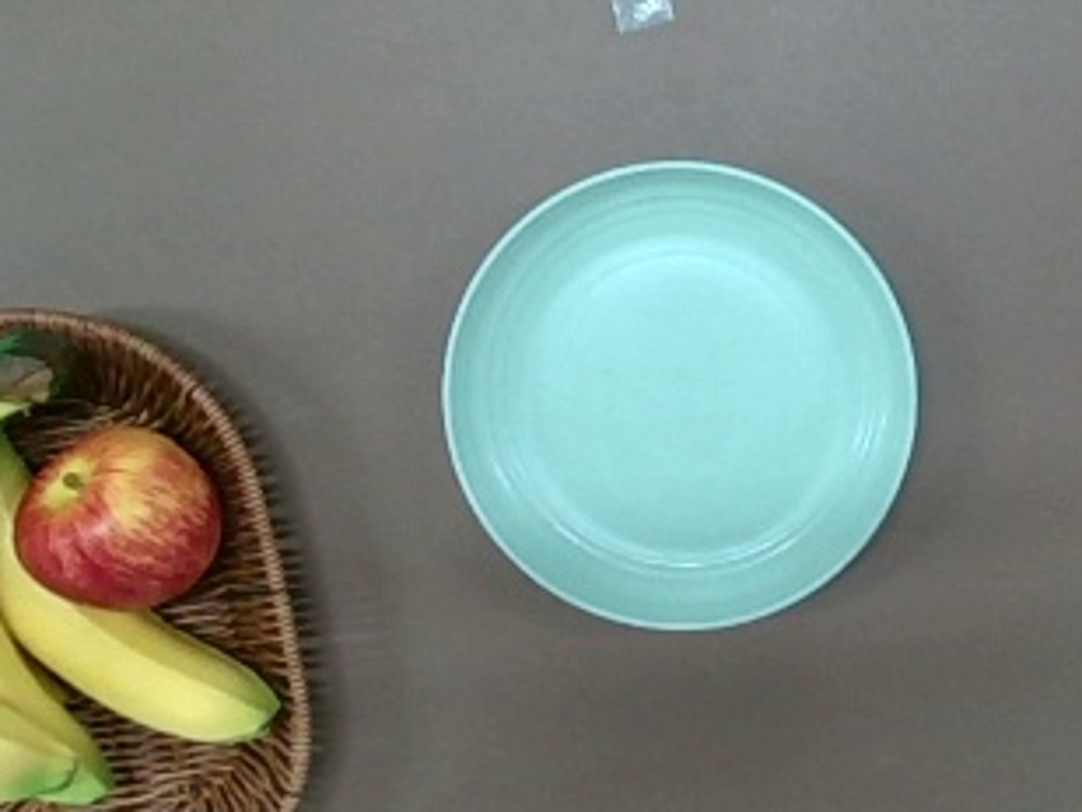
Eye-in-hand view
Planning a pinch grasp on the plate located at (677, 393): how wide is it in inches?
Something like 7.9 inches.
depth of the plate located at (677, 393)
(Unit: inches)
23.1 inches from the camera.
